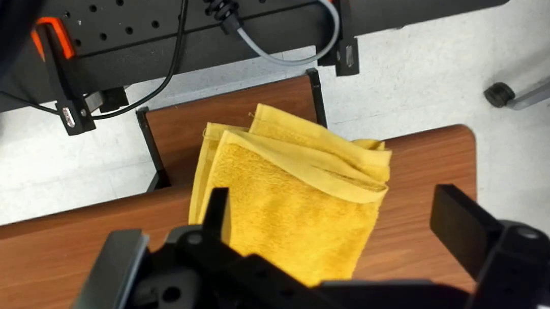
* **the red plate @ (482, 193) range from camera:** not found
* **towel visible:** yes
